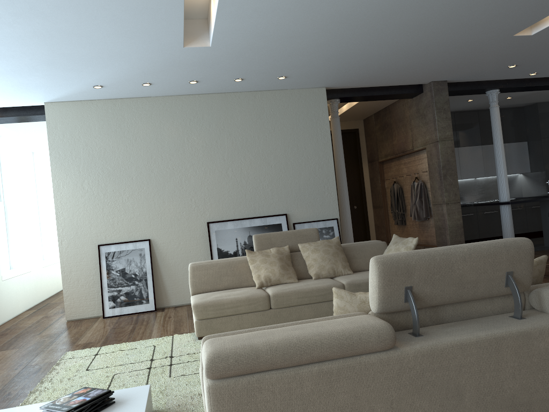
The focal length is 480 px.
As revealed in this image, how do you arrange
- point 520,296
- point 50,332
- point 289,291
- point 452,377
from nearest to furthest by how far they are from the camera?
point 452,377, point 520,296, point 289,291, point 50,332

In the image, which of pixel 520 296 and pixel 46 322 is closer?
pixel 520 296

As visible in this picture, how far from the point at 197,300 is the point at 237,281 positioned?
2.02 ft

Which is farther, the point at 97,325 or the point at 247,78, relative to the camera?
the point at 247,78

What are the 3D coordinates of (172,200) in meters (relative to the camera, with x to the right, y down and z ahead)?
(-1.45, -0.08, 6.77)

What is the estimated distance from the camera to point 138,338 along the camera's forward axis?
5.05m

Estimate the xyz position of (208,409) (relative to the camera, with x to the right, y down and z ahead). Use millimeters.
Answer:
(-239, 740, 1734)

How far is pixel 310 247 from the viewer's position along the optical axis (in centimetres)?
542

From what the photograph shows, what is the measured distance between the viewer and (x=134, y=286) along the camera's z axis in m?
6.52

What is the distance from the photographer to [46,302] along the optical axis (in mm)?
8463

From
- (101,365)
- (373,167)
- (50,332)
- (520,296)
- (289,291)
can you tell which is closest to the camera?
(520,296)

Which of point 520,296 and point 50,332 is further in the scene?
point 50,332

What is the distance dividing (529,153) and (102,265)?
9595mm

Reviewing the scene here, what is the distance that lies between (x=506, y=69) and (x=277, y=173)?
12.8 feet

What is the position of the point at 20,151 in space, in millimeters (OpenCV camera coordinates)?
(-4463, -955, 8341)

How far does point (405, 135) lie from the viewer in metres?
8.65

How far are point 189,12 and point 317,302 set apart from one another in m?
3.24

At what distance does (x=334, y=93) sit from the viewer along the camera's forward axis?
7597 millimetres

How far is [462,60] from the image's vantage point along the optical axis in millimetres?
6617

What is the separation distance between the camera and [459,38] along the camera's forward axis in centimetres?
566

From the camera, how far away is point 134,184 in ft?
21.9

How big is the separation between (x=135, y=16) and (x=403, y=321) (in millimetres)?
3441

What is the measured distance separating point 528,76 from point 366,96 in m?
2.82
